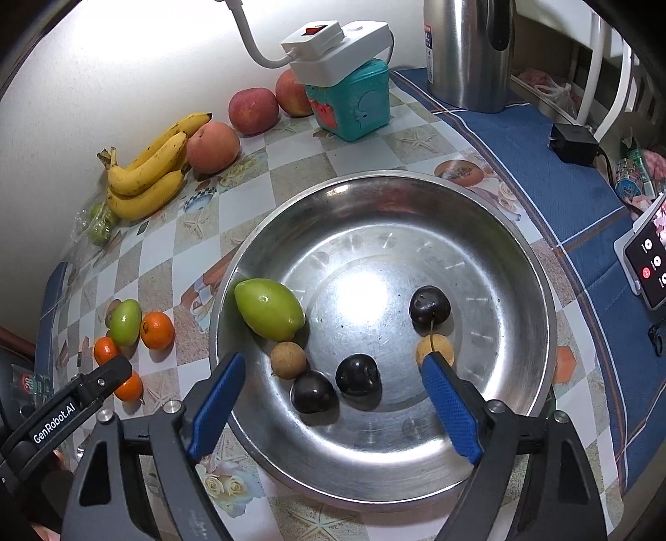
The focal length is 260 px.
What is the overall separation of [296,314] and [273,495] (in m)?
0.14

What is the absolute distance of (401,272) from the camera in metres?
0.19

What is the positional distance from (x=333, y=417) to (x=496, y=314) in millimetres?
136

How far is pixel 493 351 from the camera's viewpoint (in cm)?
14.8

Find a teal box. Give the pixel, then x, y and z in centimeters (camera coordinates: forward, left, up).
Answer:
(354, 104), at (21.2, -2.3, 18.5)

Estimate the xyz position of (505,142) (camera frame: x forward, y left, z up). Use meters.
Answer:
(0.217, -0.208, 0.173)

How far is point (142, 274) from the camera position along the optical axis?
0.834 ft

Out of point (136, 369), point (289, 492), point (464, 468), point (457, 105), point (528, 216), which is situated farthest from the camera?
point (457, 105)

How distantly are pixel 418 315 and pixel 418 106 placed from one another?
29.0 cm

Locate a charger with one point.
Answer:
(575, 142)

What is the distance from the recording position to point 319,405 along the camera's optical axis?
147 millimetres

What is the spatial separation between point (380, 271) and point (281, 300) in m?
0.08

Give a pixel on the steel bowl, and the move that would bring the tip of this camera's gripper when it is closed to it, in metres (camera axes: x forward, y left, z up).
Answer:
(375, 179), offset (0.059, -0.033, 0.121)

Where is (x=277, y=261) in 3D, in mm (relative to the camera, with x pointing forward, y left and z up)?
(202, 44, 20)

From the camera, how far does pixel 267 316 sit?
0.531ft

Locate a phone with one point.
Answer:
[649, 262]

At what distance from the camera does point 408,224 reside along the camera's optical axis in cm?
19.7

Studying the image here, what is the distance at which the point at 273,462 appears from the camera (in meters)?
0.12

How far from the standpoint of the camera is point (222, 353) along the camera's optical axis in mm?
163

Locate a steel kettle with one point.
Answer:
(470,54)

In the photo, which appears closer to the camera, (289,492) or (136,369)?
(289,492)

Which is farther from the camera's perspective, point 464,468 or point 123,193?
point 123,193
